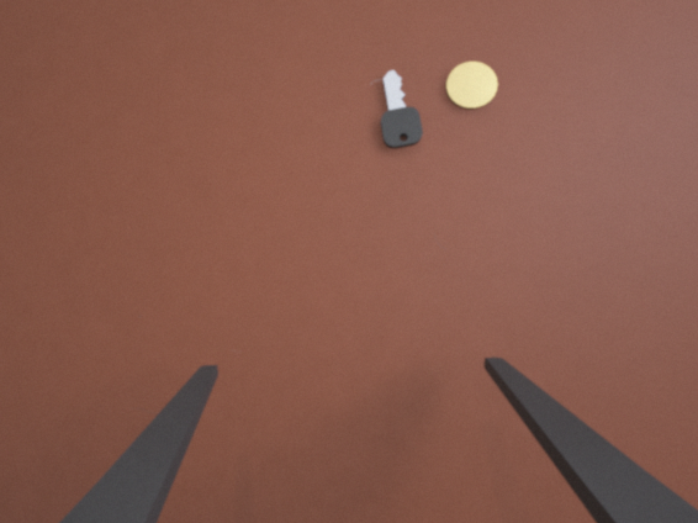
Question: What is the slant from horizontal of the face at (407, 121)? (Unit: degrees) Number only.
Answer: 0

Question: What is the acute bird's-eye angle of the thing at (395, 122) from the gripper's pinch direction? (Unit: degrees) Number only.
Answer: 84

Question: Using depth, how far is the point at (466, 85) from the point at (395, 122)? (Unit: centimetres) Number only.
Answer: 3.8

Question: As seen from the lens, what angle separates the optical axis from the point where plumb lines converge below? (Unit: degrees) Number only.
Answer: 4

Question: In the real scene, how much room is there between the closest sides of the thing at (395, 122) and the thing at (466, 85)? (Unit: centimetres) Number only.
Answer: 1.7

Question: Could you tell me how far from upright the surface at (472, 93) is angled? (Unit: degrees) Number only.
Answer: 90

